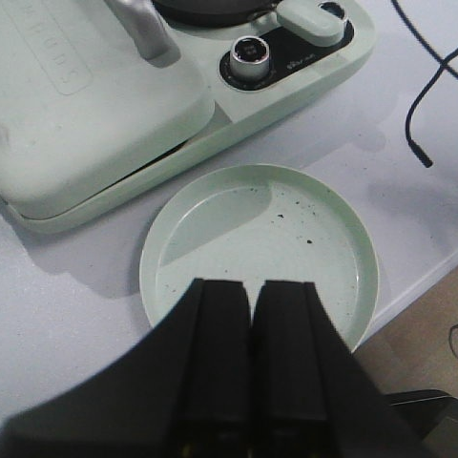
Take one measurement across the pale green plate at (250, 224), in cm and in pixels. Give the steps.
Actual size ≈ 18.3 cm
Opposite edges: (147, 238), (376, 264)
Size in the image = √((376 - 147)² + (264 - 238)²) = 230 px
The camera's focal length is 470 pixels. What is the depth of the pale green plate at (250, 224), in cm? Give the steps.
Distance from the camera = focal length × actual size / size in the image = 470 × 18.3 / 230 = 37.4 cm
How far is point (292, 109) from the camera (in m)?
0.41
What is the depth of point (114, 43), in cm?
34.4
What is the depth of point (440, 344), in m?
1.14
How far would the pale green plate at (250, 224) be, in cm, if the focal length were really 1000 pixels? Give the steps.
Distance from the camera = focal length × actual size / size in the image = 1000 × 18.3 / 230 = 79.6 cm
